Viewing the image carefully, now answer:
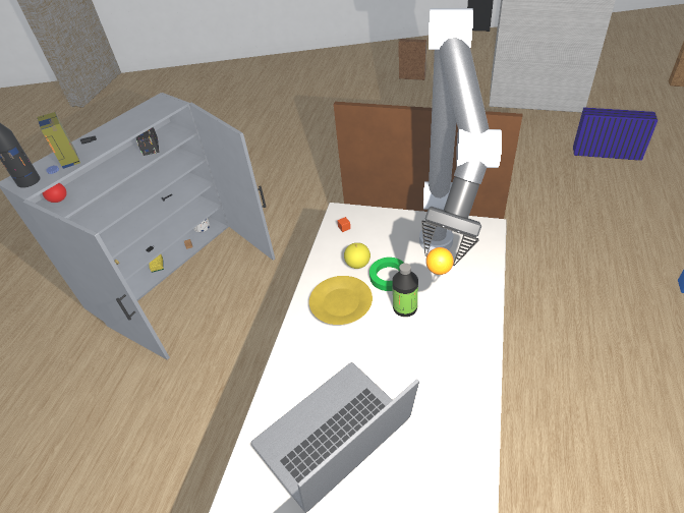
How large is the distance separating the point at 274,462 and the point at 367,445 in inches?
8.91

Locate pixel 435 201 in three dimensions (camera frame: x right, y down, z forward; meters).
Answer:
(0.266, -0.159, 1.479)

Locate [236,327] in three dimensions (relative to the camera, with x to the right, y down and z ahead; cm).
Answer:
(-44.7, 30.1, 227.2)

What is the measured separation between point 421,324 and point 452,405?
0.253 metres

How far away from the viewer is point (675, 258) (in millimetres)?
2321

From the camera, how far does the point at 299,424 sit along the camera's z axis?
4.089 ft

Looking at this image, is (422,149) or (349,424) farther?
(422,149)

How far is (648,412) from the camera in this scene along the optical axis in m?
1.825

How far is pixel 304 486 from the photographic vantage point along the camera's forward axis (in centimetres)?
97.7

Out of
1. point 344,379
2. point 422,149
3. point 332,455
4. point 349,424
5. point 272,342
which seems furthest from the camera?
point 272,342

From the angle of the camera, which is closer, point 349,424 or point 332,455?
point 332,455

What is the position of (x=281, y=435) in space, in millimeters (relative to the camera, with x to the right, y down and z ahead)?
(-140, 416, 1233)

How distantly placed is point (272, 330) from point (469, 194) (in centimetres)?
135.9

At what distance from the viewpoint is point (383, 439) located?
3.878ft

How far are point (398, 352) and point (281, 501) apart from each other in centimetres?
45.5

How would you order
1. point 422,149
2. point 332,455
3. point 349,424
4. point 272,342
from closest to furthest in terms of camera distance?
point 332,455 → point 349,424 → point 422,149 → point 272,342

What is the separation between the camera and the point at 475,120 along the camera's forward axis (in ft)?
3.473

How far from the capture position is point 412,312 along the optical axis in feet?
4.752

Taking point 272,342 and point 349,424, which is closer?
point 349,424

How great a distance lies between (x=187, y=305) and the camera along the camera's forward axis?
93.76 inches

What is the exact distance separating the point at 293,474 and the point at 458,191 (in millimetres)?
714

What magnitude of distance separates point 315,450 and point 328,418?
0.080m

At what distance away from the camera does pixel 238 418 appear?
1.972 m
